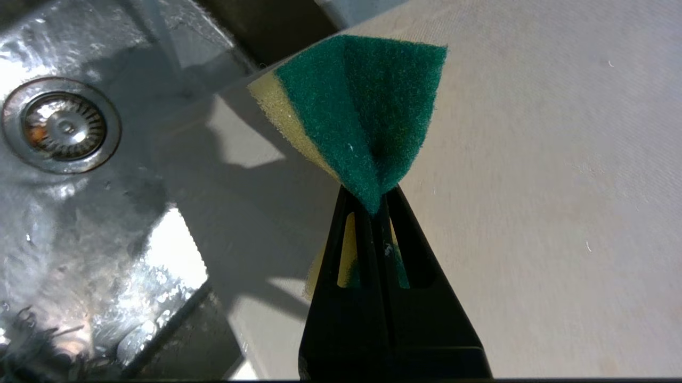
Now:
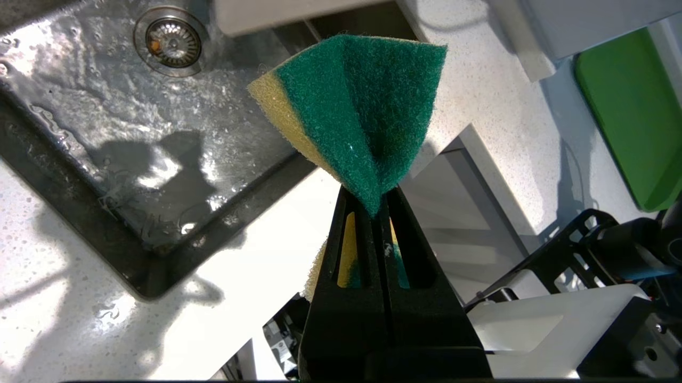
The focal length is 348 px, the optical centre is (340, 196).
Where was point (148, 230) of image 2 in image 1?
[76, 376]
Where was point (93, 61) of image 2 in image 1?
out of view
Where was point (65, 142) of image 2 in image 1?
out of view
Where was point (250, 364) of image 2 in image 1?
out of view
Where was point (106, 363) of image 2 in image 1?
out of view
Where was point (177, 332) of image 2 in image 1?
out of view
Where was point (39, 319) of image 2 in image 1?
out of view
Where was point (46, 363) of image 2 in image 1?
out of view
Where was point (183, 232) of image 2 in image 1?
[123, 366]
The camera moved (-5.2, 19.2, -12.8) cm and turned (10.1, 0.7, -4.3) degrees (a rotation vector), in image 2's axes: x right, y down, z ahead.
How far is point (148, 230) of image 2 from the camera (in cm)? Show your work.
Same point in image 1: (76, 376)
Lens distortion: small
Corrected for the turn = (76, 376) rotated by (-10.1, -0.7, 4.3) degrees = (22, 441)
Disparity in y = 441 − 230 = 211 px
Pixels from centre = 441 − 196 = 245 px
Depth = (focal length × move down − pixels from centre × move ahead) / disparity = (348 × 19.2 − 245 × (-12.8)) / 211 = (6681.6 − (-3136)) / 211 = 9817.6 / 211 = 46.5 cm
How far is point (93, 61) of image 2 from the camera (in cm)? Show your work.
Same point in image 1: out of view, so can't triangulate
Estimated depth ≈ 46.2 cm
